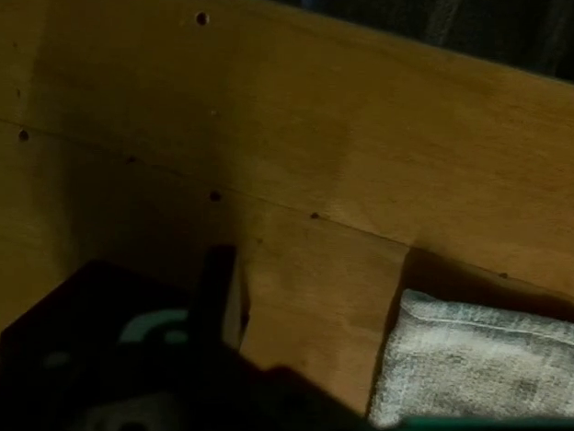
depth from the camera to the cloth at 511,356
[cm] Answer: 49.4 centimeters.
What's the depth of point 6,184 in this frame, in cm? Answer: 54.5 centimeters.
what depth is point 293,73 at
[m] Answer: 0.476 meters.
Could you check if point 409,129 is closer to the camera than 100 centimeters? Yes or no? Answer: Yes.
